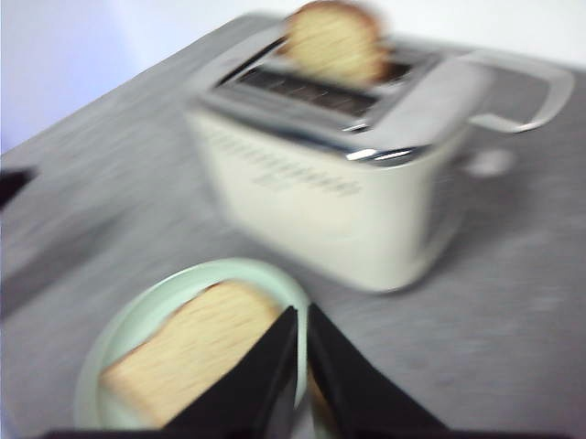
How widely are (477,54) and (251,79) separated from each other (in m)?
0.477

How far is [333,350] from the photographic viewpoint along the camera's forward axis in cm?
9.1

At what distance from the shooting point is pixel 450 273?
16.31 inches

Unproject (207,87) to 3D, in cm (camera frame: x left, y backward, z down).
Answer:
(8.3, -36.8, -11.7)

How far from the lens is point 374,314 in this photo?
39.8 centimetres

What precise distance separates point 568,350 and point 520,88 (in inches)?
16.03

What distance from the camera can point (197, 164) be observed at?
604 mm

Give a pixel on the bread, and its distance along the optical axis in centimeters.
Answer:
(184,358), 36.7 centimeters

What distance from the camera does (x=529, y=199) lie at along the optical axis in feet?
1.523

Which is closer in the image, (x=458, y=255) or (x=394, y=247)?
(x=394, y=247)

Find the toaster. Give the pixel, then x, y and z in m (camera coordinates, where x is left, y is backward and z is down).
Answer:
[311,202], at (-0.010, -0.344, -0.013)

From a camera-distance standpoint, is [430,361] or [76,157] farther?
[76,157]

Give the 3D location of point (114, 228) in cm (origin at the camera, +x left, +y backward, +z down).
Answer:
(24.1, -53.8, 1.3)

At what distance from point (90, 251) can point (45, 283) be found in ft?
0.195

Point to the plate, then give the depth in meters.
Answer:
[120,334], 0.405 meters

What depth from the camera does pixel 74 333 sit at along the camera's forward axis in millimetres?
437

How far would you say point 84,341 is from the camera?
428 millimetres

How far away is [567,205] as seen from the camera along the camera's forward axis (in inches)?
17.75

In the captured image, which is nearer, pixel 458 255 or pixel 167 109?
pixel 458 255

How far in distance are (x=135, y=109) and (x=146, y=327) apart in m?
0.474
